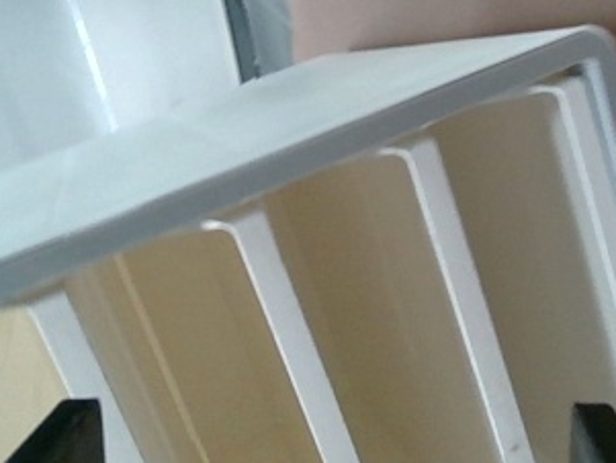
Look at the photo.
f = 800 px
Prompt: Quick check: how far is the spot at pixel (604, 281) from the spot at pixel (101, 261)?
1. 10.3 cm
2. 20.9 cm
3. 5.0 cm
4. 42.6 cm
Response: 2

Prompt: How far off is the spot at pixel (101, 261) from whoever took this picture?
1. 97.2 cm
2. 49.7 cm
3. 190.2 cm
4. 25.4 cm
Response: 4

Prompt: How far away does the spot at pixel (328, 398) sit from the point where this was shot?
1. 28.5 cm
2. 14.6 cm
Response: 1

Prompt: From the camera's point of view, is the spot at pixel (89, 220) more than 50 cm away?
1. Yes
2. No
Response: 2

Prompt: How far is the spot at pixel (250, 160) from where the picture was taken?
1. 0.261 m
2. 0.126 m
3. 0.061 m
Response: 1

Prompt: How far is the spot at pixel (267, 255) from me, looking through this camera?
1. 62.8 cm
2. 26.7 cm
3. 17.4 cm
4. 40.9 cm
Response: 2

